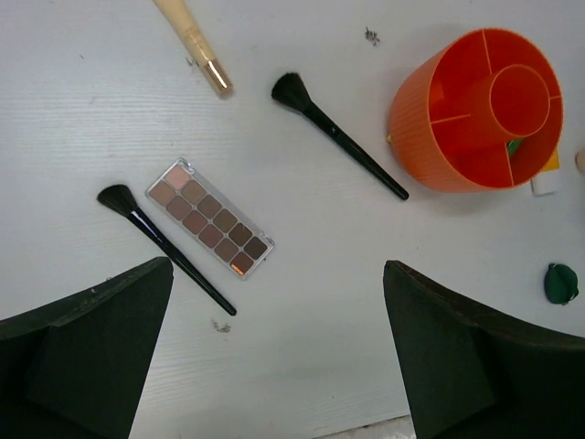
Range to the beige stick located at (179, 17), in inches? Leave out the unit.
13.5

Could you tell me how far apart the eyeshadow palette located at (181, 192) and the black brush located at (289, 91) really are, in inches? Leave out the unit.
5.9

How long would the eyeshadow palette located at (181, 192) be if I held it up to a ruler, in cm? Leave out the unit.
12.8

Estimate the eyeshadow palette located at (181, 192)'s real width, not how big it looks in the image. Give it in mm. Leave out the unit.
50

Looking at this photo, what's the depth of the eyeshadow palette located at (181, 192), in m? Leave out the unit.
0.351

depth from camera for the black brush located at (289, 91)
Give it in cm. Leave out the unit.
36.2

